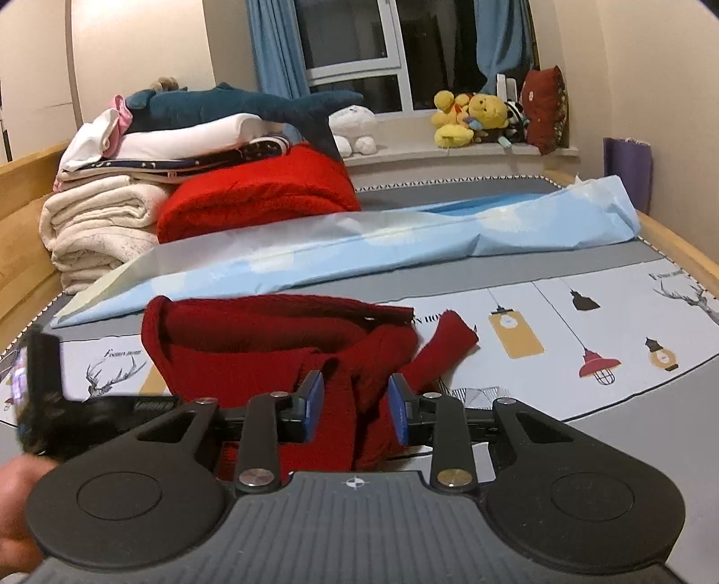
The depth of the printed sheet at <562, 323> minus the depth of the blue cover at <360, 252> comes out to -29.0 centimeters.
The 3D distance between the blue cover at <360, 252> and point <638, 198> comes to 112.9 centimeters.
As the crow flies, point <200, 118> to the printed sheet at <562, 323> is 109.9 centimeters.
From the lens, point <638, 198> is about 92.3 centimeters away.
